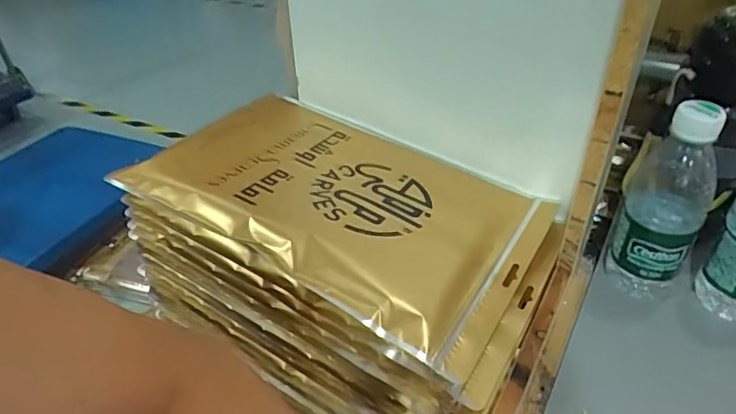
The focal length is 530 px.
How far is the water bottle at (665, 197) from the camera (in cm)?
44.5
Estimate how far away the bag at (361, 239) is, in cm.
48.5
